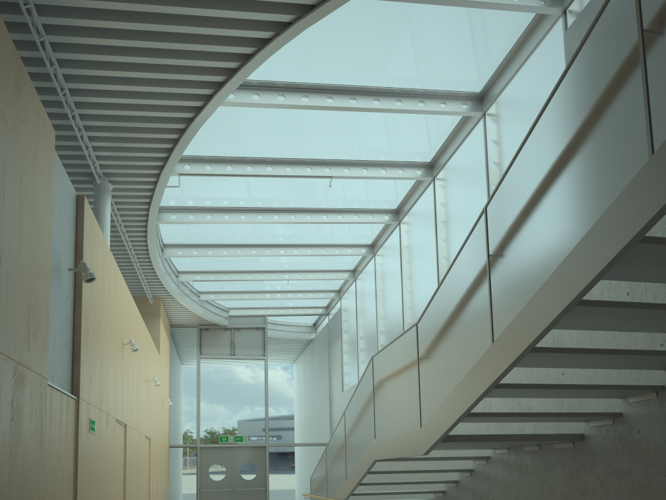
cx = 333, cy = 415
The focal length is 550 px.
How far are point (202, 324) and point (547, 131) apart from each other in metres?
14.2

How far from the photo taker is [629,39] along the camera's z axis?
2538 mm

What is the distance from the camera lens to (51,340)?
4707mm

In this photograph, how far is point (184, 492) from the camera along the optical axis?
621 inches

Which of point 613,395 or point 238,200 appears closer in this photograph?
point 613,395

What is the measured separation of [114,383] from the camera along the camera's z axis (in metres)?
7.19

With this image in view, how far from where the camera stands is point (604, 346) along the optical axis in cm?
494

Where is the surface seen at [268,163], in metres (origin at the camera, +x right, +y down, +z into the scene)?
(-0.97, -3.80, 8.33)

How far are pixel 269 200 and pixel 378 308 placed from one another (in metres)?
3.40

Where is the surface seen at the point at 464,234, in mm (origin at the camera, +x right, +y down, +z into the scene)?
(1859, -2551, 7800)

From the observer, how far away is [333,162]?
851 centimetres

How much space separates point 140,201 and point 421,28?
4565 mm

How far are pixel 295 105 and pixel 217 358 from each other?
10.3 m

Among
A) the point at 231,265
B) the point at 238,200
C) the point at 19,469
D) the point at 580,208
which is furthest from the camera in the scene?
the point at 231,265

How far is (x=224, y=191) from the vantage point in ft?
30.0

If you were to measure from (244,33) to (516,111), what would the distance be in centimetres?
326

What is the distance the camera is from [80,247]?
553 cm

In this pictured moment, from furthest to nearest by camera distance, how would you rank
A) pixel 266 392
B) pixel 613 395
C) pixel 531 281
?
pixel 266 392, pixel 613 395, pixel 531 281

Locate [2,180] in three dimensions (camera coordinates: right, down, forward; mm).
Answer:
(-2051, -1455, 3426)

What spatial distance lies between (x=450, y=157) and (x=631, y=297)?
15.3 feet

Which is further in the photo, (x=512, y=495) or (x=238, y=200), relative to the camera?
(x=238, y=200)

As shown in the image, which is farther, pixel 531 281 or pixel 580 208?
pixel 531 281

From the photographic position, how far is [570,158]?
2.96 meters
